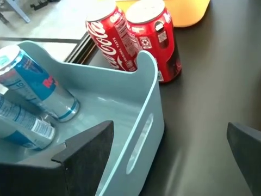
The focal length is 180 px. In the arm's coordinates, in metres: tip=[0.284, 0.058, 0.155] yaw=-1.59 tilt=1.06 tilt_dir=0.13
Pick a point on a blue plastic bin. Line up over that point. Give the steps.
Blue plastic bin: at (137, 103)
Spot straight below the gripper: (194, 187)
Offset right in the image ≈ -0.071 m
Offset up in the image ≈ 0.127 m
Image right, in the arm's axes = (cos(yaw), sin(yaw)) = (cos(-1.59), sin(-1.59)) = (-0.019, -1.000)
Image up, in the arm's axes = (-sin(yaw), cos(yaw)) = (1.000, -0.019)
Move = offset right × image right + offset up × image up = -0.071 × (-0.019, -1.000) + 0.127 × (1.000, -0.019) = (0.128, 0.069) m
New position = tip + move = (0.284, 0.058) + (0.128, 0.069) = (0.412, 0.127) m
Length of the move = √(0.128² + 0.069²) = 0.145 m
Lined up already (within 0.02 m)? 0.145 ≥ 0.02, so no
